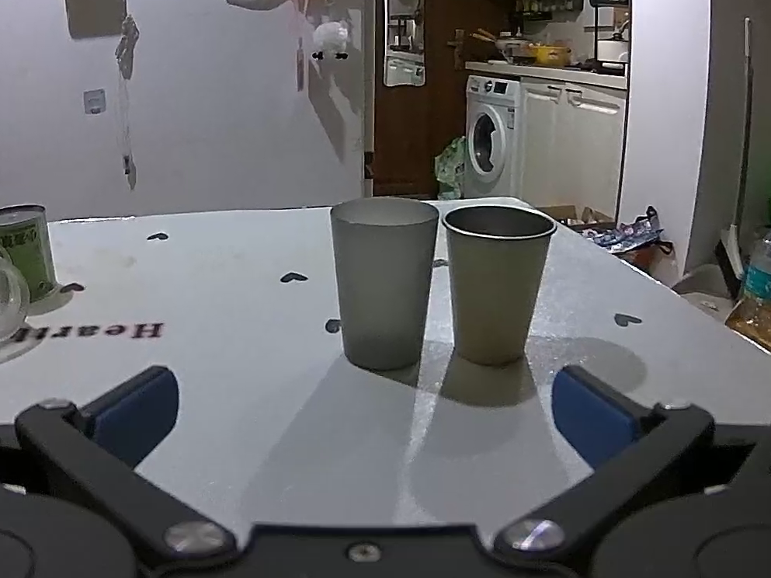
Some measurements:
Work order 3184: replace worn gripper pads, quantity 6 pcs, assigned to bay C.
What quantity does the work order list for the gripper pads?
6 pcs

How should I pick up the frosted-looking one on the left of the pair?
Grip it gently around the sides and keep it upright, taking care not to knock its neighbour.

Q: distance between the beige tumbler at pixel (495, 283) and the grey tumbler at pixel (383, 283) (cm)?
7.6 cm.

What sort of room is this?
A home, with a kitchen area behind

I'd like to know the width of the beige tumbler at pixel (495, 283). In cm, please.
6.4 cm.

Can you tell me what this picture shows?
A robot gripper faces two cups standing side by side on a white table, with a washing machine and kitchen counter in the background.

